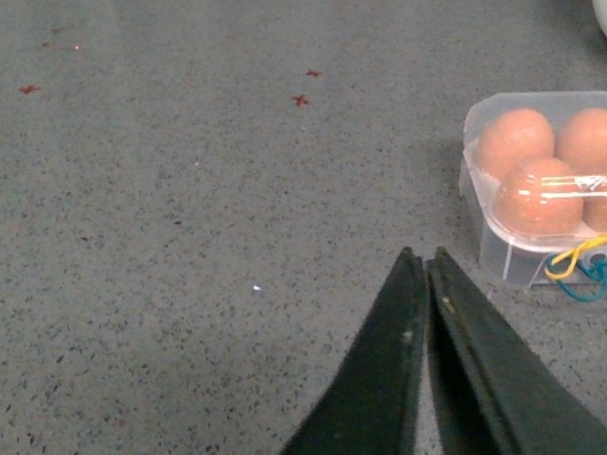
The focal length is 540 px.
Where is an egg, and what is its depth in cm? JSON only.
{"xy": [521, 136], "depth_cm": 28.7}
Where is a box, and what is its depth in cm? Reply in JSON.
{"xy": [566, 172], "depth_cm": 25.3}
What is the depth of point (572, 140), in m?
0.297
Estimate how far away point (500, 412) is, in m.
0.062
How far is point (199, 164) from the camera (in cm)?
34.2
